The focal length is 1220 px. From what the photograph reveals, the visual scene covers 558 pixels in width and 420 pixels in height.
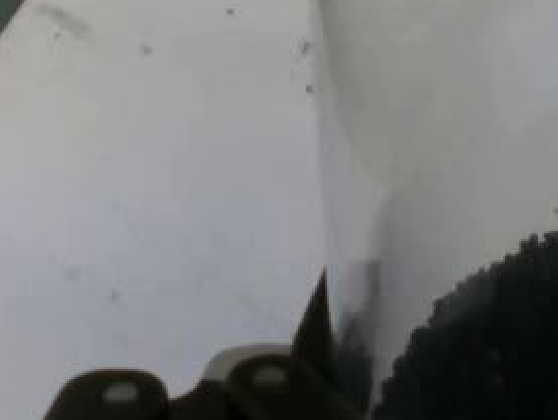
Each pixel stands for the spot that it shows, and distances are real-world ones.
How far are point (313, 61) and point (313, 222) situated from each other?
0.061m

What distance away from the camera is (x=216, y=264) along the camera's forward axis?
303 mm

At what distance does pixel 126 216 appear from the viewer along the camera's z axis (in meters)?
0.316

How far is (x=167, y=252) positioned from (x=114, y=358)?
3.2 centimetres

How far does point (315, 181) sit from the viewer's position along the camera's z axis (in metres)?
0.318

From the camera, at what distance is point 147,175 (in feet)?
1.067

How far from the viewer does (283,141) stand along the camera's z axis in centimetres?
32.9

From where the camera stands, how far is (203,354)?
0.938 ft

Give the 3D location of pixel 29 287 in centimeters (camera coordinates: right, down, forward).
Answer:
(-6.1, 1.9, 30.4)

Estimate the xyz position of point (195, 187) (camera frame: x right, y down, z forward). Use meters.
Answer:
(-0.022, -0.006, 0.321)

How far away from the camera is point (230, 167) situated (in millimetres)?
324

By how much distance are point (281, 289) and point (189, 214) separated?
0.114 feet

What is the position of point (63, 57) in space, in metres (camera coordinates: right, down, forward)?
(-0.063, -0.045, 0.360)

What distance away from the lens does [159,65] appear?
354 millimetres

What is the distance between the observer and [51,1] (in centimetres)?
37.8

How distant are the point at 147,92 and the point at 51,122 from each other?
0.028 m
